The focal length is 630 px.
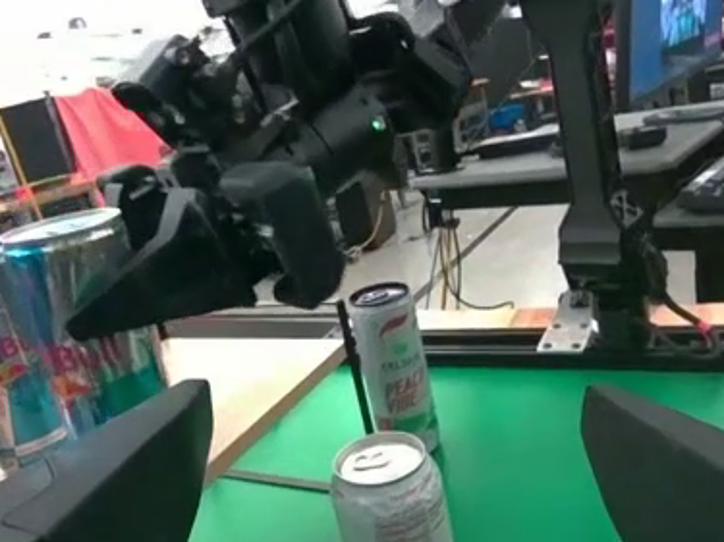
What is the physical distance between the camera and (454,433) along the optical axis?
59.6cm

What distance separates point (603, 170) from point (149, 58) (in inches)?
17.55

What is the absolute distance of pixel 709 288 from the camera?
1.292 m

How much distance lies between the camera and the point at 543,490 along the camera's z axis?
0.489m

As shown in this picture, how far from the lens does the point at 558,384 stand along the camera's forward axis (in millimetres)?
641

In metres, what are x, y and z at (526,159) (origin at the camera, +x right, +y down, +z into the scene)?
(0.298, -0.203, 1.162)

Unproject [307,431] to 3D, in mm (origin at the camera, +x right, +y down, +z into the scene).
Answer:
(-58, 170, 655)

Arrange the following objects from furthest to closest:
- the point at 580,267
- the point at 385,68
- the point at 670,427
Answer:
the point at 580,267 > the point at 385,68 > the point at 670,427

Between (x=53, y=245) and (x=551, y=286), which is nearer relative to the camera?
(x=53, y=245)

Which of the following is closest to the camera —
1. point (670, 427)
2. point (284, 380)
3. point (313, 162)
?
point (670, 427)

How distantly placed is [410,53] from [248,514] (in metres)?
0.399

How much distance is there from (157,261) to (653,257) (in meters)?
0.512

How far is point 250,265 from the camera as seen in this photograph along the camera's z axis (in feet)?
0.920

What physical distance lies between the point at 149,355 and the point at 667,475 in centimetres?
26.4

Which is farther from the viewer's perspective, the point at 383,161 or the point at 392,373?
the point at 392,373

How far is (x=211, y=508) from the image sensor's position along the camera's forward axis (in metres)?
0.556

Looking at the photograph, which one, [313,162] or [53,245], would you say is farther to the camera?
[313,162]

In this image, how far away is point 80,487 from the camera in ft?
0.213

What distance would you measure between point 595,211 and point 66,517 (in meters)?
0.609

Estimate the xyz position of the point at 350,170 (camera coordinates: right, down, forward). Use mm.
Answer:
(-7, -55, 351)

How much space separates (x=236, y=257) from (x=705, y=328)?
532 mm

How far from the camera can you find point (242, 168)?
0.827 feet

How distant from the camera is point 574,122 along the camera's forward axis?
58.6 centimetres
